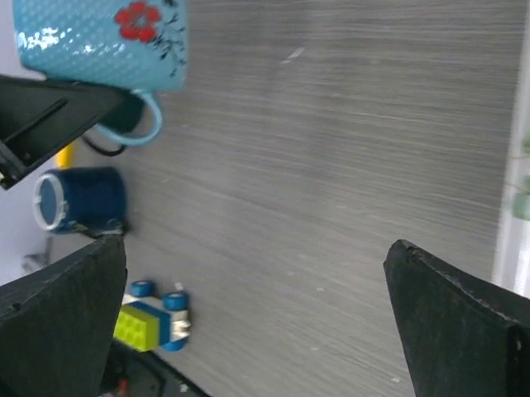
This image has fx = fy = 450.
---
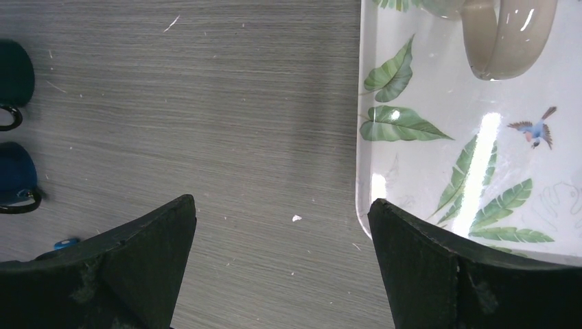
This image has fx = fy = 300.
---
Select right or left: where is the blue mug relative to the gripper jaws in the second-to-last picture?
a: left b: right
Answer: a
